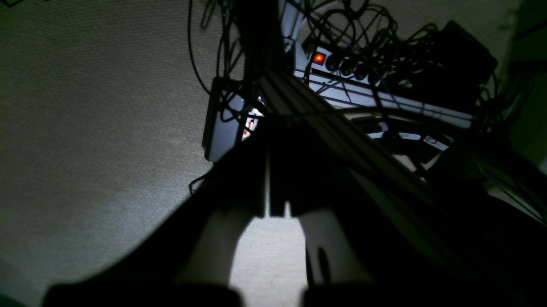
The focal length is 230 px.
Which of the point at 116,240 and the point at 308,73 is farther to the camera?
the point at 116,240

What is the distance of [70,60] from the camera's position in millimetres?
496

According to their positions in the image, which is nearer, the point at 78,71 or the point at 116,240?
the point at 78,71

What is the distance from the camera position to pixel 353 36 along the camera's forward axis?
21.48 inches

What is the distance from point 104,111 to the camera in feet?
1.831

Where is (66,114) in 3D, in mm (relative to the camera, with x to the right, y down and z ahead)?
(-503, -99, 545)

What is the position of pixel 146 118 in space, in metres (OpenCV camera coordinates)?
(-0.333, -0.094, 0.585)

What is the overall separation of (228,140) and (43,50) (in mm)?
428

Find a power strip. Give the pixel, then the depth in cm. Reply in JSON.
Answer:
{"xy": [342, 64], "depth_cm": 54.9}

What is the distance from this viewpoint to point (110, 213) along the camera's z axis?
0.701 metres

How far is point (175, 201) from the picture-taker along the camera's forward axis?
725 millimetres

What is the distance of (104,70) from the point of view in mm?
518

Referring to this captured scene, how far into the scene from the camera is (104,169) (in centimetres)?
62.9

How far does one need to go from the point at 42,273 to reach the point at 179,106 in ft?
2.537

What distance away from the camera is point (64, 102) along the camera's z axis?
53.3 centimetres

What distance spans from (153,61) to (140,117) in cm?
14.4

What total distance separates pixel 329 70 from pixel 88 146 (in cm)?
63.3
